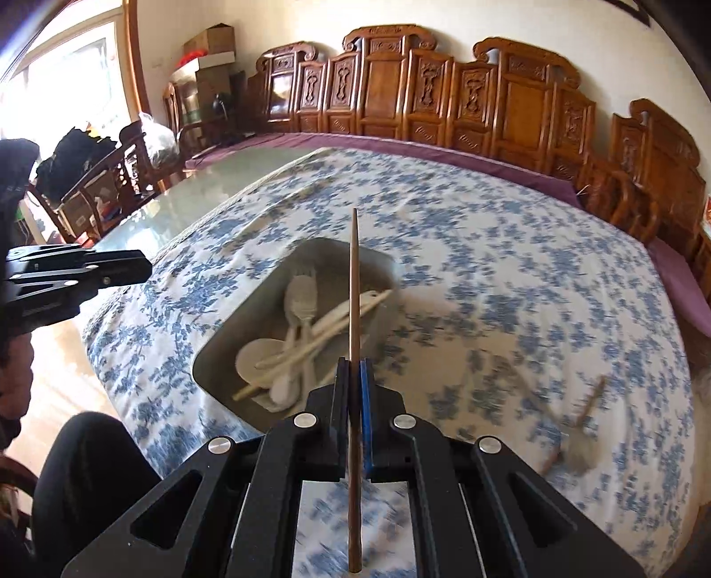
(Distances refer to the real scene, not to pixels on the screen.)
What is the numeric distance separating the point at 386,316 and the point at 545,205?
0.510 m

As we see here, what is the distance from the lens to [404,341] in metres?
0.273

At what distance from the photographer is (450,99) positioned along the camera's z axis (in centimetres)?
97.1

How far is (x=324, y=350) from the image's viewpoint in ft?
0.878

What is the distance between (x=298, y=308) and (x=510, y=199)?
50.4 cm

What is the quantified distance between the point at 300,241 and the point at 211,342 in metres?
0.228

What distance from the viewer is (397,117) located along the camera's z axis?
114.2 centimetres

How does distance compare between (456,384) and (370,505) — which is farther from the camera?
(456,384)

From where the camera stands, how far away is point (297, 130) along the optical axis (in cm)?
144.5

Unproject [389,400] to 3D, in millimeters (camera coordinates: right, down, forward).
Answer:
(13, 36, 94)

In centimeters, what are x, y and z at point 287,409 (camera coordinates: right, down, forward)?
(-5.6, 9.3, 21.5)

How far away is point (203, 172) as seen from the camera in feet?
2.409

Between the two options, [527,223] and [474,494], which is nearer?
[474,494]

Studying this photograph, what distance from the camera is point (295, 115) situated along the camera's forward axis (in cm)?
139.6

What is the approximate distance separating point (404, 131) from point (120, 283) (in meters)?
1.391

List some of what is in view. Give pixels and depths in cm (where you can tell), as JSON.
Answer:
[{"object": "metal tray", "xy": [249, 311], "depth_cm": 25.5}, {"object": "dark chopstick", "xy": [354, 284]}]

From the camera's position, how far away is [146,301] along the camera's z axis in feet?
1.083

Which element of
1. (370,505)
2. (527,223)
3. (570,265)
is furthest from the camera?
(527,223)
